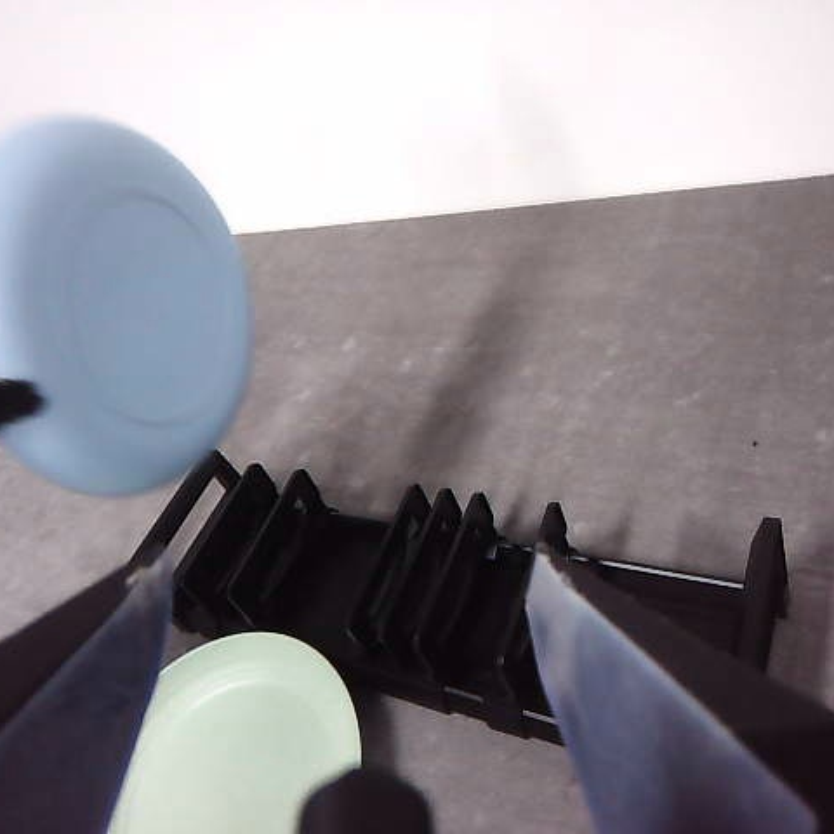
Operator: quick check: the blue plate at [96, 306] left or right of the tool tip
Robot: left
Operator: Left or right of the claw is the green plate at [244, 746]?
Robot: left
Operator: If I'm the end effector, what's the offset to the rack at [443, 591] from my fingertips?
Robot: 52 mm right, 179 mm down, 258 mm forward
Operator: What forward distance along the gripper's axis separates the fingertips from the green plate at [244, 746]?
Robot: 283 mm
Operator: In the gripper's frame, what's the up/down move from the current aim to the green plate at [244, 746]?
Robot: 314 mm down
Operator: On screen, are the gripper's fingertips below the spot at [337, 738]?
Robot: no
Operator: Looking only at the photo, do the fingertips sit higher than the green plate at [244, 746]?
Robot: yes
